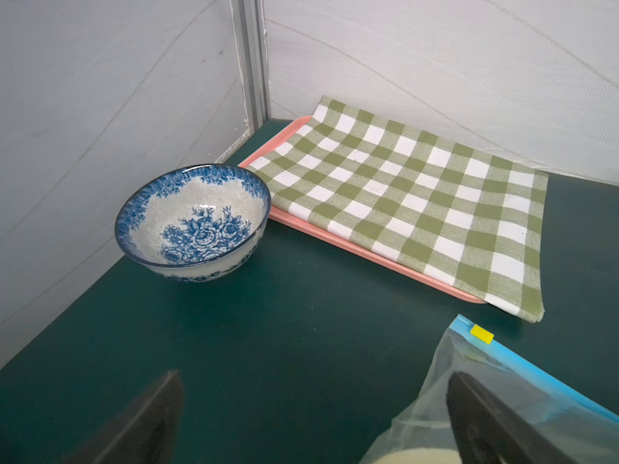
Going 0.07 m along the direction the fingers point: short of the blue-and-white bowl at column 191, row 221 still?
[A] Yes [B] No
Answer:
A
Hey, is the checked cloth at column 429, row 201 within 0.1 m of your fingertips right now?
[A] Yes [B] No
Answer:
B
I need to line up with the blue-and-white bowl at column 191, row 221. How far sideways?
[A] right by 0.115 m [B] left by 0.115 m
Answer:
B
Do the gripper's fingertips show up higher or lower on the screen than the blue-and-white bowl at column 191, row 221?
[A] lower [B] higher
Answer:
A
